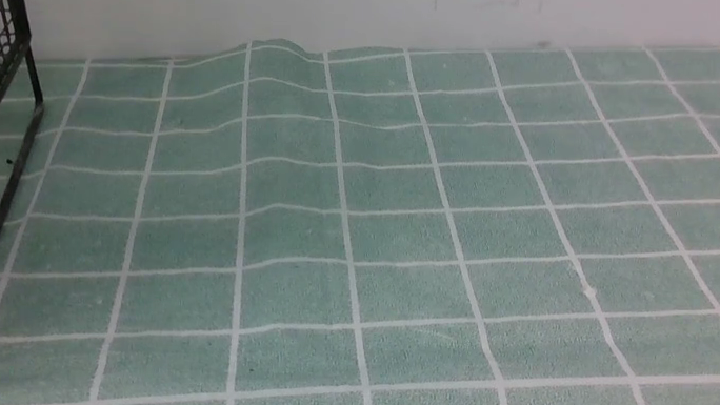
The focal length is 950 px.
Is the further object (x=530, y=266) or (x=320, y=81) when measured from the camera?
(x=320, y=81)

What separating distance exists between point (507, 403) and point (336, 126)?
0.707ft

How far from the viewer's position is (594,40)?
60.0 centimetres

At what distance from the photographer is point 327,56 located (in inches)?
23.10

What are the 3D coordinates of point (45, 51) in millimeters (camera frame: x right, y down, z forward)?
(-192, -93, 587)

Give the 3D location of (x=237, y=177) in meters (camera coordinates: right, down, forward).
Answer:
(-0.060, -0.012, 0.469)

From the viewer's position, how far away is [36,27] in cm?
57.8

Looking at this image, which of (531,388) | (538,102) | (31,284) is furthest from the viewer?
(538,102)

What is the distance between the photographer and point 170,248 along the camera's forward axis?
421 millimetres

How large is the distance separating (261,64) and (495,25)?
0.481 ft

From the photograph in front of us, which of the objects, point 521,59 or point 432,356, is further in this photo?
point 521,59

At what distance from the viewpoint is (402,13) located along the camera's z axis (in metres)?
0.58

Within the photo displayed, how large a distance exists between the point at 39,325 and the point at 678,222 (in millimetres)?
284

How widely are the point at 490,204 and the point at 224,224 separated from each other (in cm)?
12.5

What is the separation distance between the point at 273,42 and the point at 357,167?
0.461 ft

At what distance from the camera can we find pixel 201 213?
44.4 centimetres

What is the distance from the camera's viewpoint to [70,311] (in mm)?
384

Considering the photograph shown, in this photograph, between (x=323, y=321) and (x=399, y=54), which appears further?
(x=399, y=54)

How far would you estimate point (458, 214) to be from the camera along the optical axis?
17.61 inches

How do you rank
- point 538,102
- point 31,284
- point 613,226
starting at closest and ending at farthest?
1. point 31,284
2. point 613,226
3. point 538,102

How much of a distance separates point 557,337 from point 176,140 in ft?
0.76

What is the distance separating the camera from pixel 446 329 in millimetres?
375

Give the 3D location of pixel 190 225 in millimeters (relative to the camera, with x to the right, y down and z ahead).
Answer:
(-78, 11, 436)
